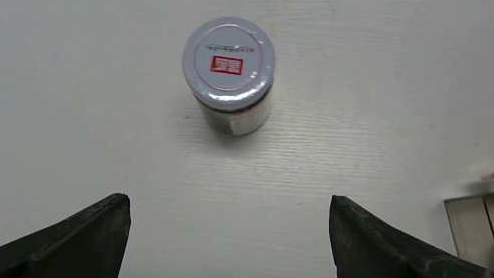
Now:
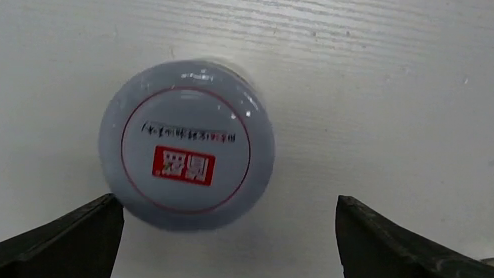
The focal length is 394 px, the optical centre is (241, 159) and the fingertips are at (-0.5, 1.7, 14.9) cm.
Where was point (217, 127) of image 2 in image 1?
[244, 45]
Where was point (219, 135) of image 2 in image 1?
[245, 49]
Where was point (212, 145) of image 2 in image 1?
[241, 53]
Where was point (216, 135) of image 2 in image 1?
[244, 49]
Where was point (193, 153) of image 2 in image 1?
[232, 58]
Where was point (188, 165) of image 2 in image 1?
[229, 64]
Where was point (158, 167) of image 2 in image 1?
[213, 66]
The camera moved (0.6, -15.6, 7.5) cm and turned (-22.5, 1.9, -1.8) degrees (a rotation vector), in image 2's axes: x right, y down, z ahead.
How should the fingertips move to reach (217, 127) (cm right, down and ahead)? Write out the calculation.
Match in image 1: (244, 45)
Lens distortion: small
With the camera's turn undone = (244, 45) rotated by (22.5, -1.9, 1.8) degrees = (237, -156)
Parallax in y = -156 - 127 = -283 px
Pixels from centre = -156 - 159 = -315 px
Depth = (focal length * move down - pixels from centre * move ahead) / parallax = (394 * (-15.6) - (-315) * 7.5) / (-283) = (-6146.4 - (-2362.5)) / (-283) = -3783.9 / (-283) = 13.4 cm
Right of the camera = (x - centre x) * depth / focal length = (217 - 241) * 13.4 / 394 = -0.8 cm
Down from the camera = (y - centre y) * depth / focal length = (127 - 159) * 13.4 / 394 = -1.1 cm
From the fingertips = (right, down, depth) - fingertips = (-0.8, -1.1, 13.4) - (-0.5, 1.7, 14.9) = (-0.3, -2.8, -1.5) cm
Would the fingertips close on that exact spot? no
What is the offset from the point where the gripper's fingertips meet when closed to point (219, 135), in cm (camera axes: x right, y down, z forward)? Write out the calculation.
Match in image 1: (245, 49)
Lens distortion: small
With the camera's turn undone = (245, 49) rotated by (22.5, -1.9, 1.8) degrees = (238, -150)
Parallax in y = -150 - 135 = -285 px
Pixels from centre = -150 - 159 = -309 px
Depth = (focal length * move down - pixels from centre * move ahead) / parallax = (394 * (-15.6) - (-309) * 7.5) / (-285) = (-6146.4 - (-2317.5)) / (-285) = -3828.9 / (-285) = 13.4 cm
Right of the camera = (x - centre x) * depth / focal length = (219 - 241) * 13.4 / 394 = -0.7 cm
Down from the camera = (y - centre y) * depth / focal length = (135 - 159) * 13.4 / 394 = -0.8 cm
From the fingertips = (right, down, depth) - fingertips = (-0.7, -0.8, 13.4) - (-0.5, 1.7, 14.9) = (-0.2, -2.5, -1.5) cm
Would the fingertips close on that exact spot? no
